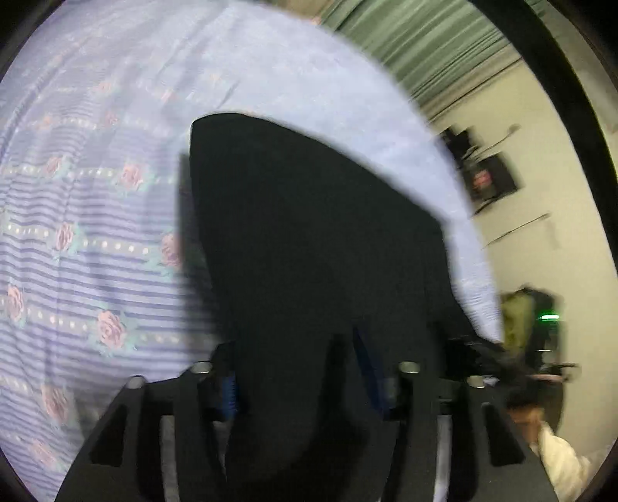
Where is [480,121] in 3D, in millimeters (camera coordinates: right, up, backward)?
(1742, 1413, -1593)

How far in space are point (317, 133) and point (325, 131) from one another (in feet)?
0.042

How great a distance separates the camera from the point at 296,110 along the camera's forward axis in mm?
202

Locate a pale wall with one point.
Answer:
(541, 154)

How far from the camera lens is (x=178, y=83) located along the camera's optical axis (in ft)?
0.446

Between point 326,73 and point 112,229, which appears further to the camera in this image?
point 326,73

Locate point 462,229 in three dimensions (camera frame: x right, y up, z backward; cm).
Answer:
(29.8, 6.3, -38.2)

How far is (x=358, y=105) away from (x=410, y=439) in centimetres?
38.6

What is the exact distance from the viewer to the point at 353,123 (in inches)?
10.17

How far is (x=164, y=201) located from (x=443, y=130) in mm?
2706

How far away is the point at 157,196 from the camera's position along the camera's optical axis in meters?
0.110

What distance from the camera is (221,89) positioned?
0.522 ft

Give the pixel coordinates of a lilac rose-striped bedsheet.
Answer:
[96,192]

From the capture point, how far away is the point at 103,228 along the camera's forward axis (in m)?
0.088

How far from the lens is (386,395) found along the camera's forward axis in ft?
0.222

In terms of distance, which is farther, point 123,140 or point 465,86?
point 465,86

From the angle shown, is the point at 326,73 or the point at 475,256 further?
the point at 475,256

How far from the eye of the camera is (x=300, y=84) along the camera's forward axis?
0.230m

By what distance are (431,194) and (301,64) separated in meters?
0.284
